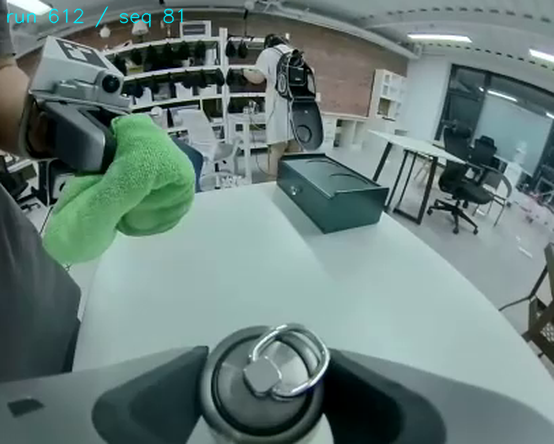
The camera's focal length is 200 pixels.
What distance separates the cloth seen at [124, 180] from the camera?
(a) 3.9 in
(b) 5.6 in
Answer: (a)
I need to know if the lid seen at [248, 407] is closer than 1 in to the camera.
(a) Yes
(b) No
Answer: (b)
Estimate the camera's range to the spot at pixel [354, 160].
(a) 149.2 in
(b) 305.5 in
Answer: (a)
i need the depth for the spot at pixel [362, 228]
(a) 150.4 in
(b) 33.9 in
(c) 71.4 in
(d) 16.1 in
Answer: (d)
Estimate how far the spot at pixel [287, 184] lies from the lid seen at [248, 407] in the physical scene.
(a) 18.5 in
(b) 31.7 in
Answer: (a)
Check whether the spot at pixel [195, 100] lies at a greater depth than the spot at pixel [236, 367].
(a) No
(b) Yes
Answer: (b)
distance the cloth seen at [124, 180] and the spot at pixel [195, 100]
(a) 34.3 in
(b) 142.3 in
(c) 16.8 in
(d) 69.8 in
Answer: (b)
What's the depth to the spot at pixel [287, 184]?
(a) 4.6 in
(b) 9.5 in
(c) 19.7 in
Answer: (c)
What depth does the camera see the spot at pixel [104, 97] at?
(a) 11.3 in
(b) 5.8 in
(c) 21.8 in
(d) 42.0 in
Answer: (b)
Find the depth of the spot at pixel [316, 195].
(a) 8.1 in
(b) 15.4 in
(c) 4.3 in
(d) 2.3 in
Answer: (b)
